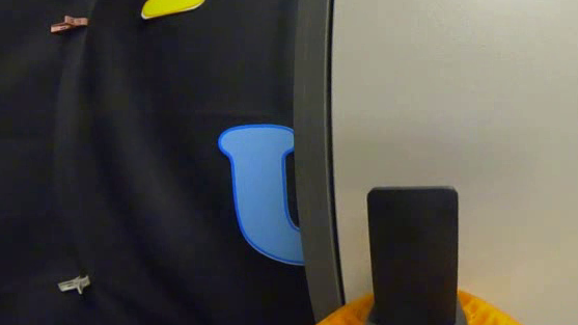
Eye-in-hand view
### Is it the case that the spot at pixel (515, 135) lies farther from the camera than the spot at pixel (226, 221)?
No

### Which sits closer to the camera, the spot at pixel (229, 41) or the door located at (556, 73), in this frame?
door located at (556, 73)

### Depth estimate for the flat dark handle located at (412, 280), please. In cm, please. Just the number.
9.4

